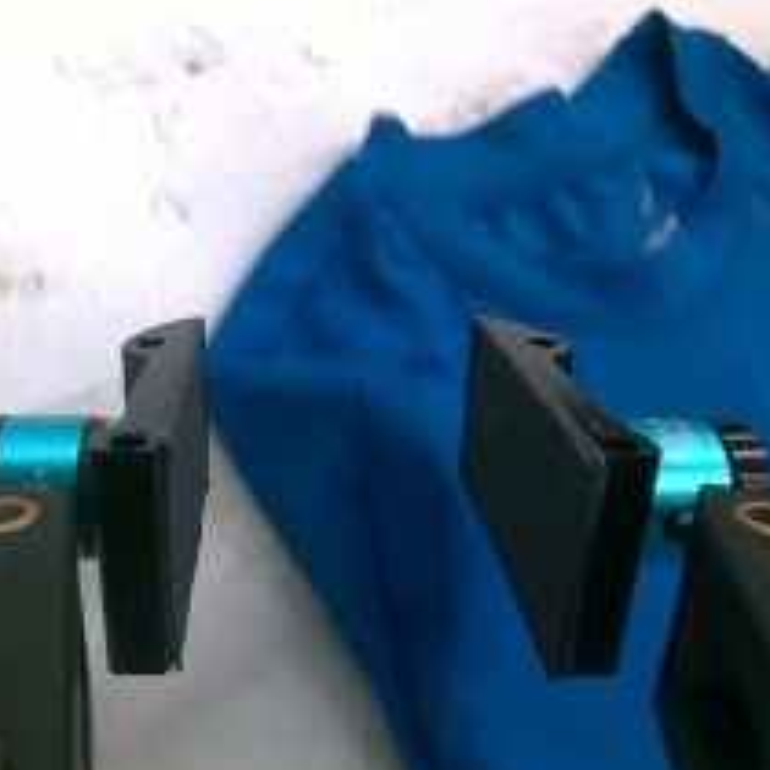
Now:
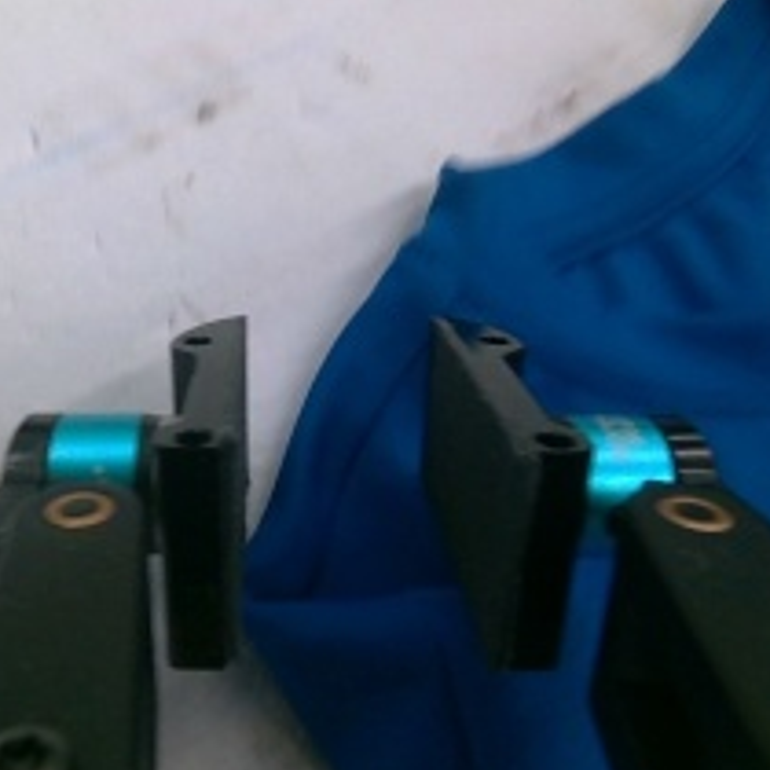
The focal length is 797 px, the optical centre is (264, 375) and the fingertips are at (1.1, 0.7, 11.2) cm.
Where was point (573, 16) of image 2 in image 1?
[491, 48]
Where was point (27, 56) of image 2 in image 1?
[59, 8]
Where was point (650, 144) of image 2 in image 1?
[546, 138]
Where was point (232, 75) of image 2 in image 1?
[218, 47]
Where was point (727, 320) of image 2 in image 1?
[585, 262]
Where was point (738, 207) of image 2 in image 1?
[610, 187]
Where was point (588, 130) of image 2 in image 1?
[495, 126]
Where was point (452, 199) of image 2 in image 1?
[385, 158]
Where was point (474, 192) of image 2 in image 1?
[402, 155]
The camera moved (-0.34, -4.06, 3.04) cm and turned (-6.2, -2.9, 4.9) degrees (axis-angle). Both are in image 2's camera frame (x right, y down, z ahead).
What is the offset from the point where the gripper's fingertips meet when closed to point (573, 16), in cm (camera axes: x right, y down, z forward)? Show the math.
Match in image 1: (491, 48)
Lens distortion: small
Without the rotation = (491, 48) rotated by (6.2, 2.9, -4.9) degrees = (514, -86)
Parallax in y = -86 - 16 = -102 px
Pixels from centre = -86 - 375 = -461 px
Depth = (focal length * move down - pixels from centre * move ahead) / parallax = (797 * (-4.06) - (-461) * 3.04) / (-102) = (-3235.82 - (-1401.44)) / (-102) = -1834.38 / (-102) = 18.0 cm
Right of the camera ≈ 7.1 cm
Down from the camera ≈ -8.2 cm
Offset = (right, down, depth) - fingertips = (7.1, -8.2, 18.0) - (1.1, 0.7, 11.2) = (6.0, -8.9, 6.8) cm
Is that point where the fingertips would close? no
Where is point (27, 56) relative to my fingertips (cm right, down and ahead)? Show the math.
Match in image 1: (59, 8)
Lens distortion: small
Without the rotation = (59, 8) rotated by (6.2, 2.9, -4.9) degrees = (56, -78)
Parallax in y = -78 - 56 = -134 px
Pixels from centre = -78 - 375 = -453 px
Depth = (focal length * move down - pixels from centre * move ahead) / parallax = (797 * (-4.06) - (-453) * 3.04) / (-134) = (-3235.82 - (-1377.12)) / (-134) = -1858.7 / (-134) = 13.9 cm
Right of the camera = (x - centre x) * depth / focal length = (27 - 264) * 13.9 / 797 = -4.1 cm
Down from the camera = (y - centre y) * depth / focal length = (56 - 375) * 13.9 / 797 = -5.6 cm
Offset = (right, down, depth) - fingertips = (-4.1, -5.6, 13.9) - (1.1, 0.7, 11.2) = (-5.2, -6.3, 2.7) cm
Is that point where the fingertips would close? no
